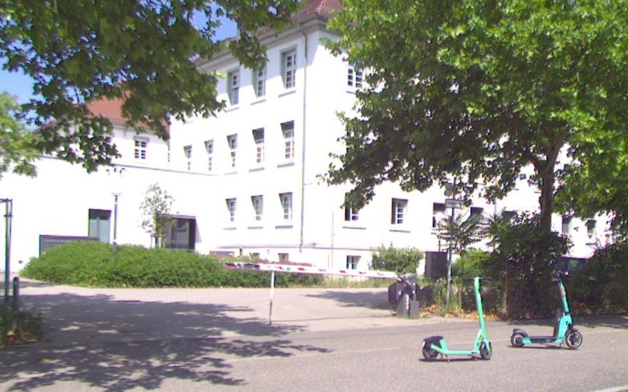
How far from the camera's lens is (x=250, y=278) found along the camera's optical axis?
2572 cm

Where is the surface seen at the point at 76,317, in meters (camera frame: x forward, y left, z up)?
(12.30, 4.14, -2.05)

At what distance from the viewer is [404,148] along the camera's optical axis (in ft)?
59.9

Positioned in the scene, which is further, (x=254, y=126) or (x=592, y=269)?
(x=254, y=126)

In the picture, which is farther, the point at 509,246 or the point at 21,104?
the point at 509,246

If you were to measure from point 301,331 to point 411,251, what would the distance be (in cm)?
2059

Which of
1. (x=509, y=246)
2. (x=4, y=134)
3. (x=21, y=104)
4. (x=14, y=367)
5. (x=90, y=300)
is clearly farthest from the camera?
(x=4, y=134)

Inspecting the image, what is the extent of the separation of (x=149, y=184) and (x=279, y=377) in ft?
80.0

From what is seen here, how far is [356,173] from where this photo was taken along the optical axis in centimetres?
1990

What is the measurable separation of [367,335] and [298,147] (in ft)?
70.2

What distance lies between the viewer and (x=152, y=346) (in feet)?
30.7

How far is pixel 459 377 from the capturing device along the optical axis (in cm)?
789

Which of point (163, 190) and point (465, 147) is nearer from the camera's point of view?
point (465, 147)

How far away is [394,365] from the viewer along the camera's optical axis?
8.67 meters

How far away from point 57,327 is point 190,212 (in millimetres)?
26035

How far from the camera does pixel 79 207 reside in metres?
33.5

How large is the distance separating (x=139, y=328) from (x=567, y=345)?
7030 mm

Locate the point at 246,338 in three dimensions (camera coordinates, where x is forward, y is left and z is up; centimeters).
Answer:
(1053, 102, -209)

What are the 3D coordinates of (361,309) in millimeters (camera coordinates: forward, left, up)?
(15912, -1102, -2519)

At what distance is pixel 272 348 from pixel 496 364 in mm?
3074

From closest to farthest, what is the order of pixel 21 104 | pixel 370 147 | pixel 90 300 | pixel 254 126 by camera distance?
pixel 21 104 → pixel 90 300 → pixel 370 147 → pixel 254 126

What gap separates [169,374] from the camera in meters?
7.57

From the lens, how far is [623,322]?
15072 millimetres
